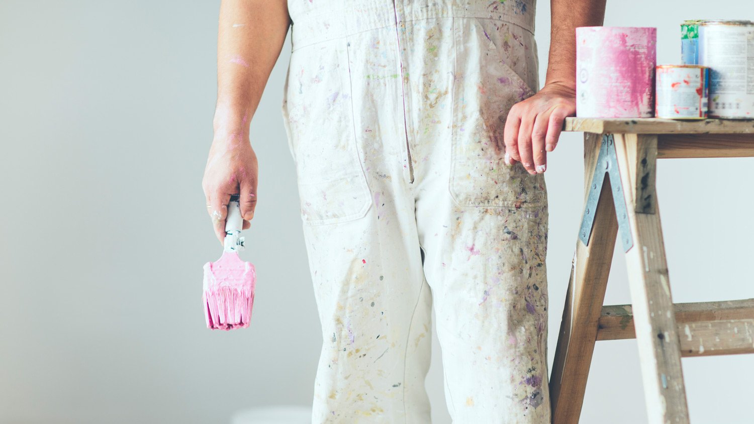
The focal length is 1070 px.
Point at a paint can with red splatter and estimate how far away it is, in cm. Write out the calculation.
Pixel: (615, 72)
Opposite edges: (613, 117), (618, 27)
Size in the image = sqrt((618 - 613)^2 + (117 - 27)^2) = 90 px
True size ≈ 13.1 cm
Depth = focal length * true size / size in the image = 1070 * 13.1 / 90 = 155.7 cm
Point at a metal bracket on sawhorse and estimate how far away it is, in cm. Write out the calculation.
Pixel: (618, 194)
Opposite edges: (605, 134), (624, 250)
Size in the image = sqrt((624 - 605)^2 + (250 - 134)^2) = 118 px
True size ≈ 17.8 cm
Depth = focal length * true size / size in the image = 1070 * 17.8 / 118 = 161.4 cm
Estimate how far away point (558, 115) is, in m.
1.625
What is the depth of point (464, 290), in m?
1.775
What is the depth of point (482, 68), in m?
1.748
